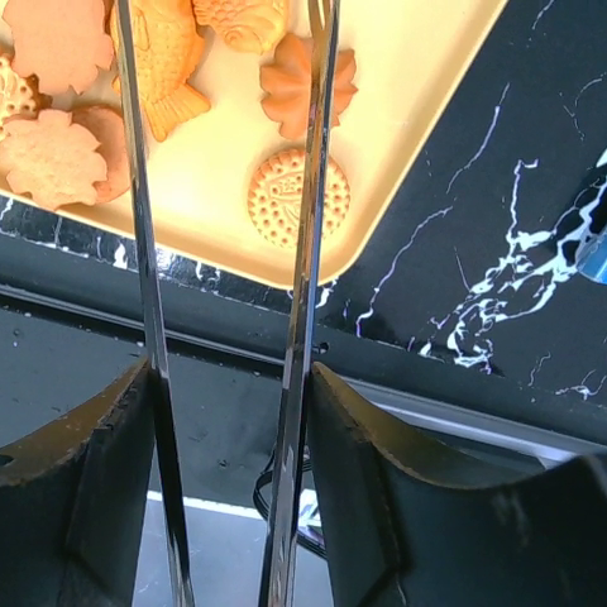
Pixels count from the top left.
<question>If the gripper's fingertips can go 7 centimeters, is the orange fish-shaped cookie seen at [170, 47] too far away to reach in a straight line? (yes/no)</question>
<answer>Yes.</answer>
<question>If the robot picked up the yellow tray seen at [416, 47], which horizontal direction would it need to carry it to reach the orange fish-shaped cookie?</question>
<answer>Left.</answer>
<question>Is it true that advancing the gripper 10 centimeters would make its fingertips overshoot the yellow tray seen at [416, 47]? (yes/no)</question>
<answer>No.</answer>
